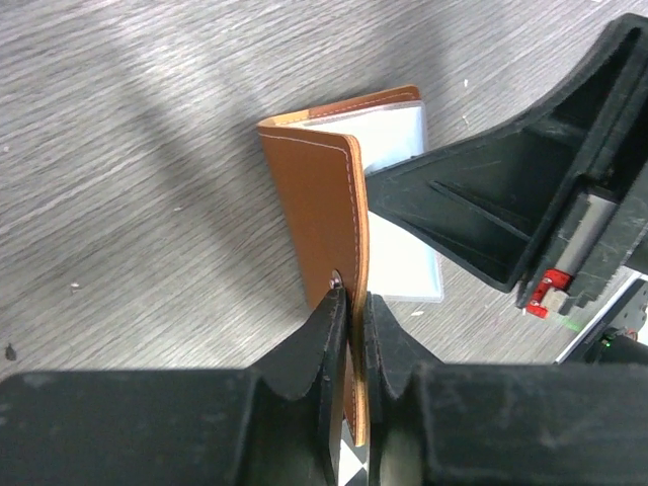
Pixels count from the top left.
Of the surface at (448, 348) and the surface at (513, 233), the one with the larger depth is the surface at (448, 348).
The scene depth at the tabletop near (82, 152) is 153 millimetres.
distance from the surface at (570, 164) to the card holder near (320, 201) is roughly 86 millimetres
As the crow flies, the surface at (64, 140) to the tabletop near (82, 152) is 6 millimetres.
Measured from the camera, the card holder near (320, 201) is 146 millimetres away.
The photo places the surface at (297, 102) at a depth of 187 millimetres.
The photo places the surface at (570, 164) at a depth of 142 millimetres.
